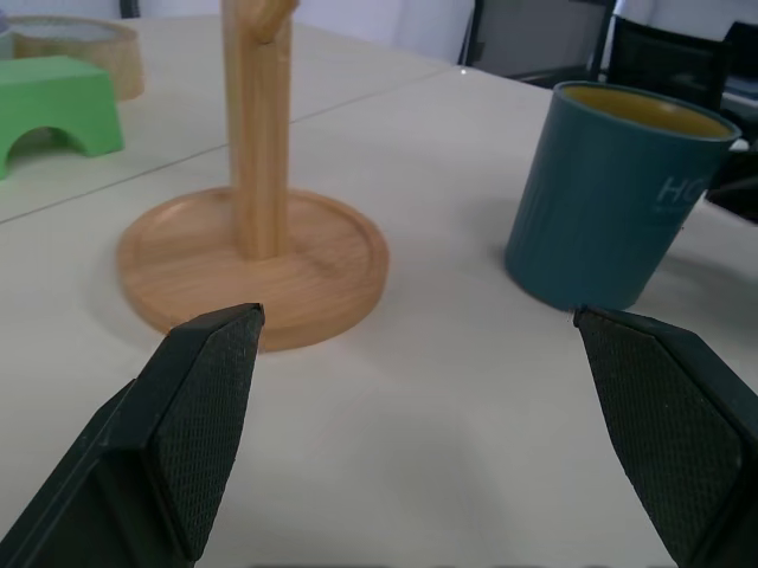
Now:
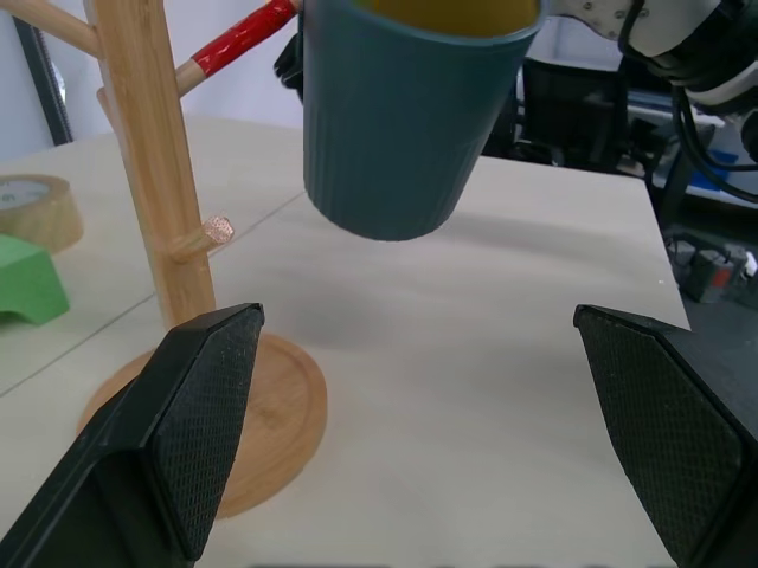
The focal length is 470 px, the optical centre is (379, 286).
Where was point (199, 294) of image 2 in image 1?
[277, 90]
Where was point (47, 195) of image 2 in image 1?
[115, 39]
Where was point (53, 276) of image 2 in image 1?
[112, 106]
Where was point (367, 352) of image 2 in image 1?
[434, 235]
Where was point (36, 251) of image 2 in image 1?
[97, 72]
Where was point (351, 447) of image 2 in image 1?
[409, 316]
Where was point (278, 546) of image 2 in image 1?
[321, 389]
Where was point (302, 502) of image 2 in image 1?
[351, 354]
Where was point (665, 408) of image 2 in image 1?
on the gripper
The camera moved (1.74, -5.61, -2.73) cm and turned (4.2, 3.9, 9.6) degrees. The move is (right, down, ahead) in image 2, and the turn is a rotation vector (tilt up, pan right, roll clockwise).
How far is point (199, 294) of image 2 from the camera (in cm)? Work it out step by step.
In image 1: (277, 90)
Lens distortion: small
Without the rotation = (277, 90) rotated by (-4.2, -3.9, -9.6) degrees = (218, 148)
Shift in y = 148 − 294 = -146 px
Pixels from centre = 148 − 286 = -138 px
Depth = (focal length × move down − pixels from centre × move ahead) ÷ shift = (470 × (-5.61) − (-138) × (-2.73)) ÷ (-146) = (-2636.7 − 376.74) ÷ (-146) = -3013.44 ÷ (-146) = 20.6 cm
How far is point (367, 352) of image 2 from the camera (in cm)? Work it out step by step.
In image 1: (434, 235)
Lens distortion: small
Without the rotation = (434, 235) rotated by (-4.2, -3.9, -9.6) degrees = (395, 264)
Shift in y = 264 − 352 = -88 px
Pixels from centre = 264 − 286 = -22 px
Depth = (focal length × move down − pixels from centre × move ahead) ÷ shift = (470 × (-5.61) − (-22) × (-2.73)) ÷ (-88) = (-2636.7 − 60.06) ÷ (-88) = -2696.76 ÷ (-88) = 30.6 cm
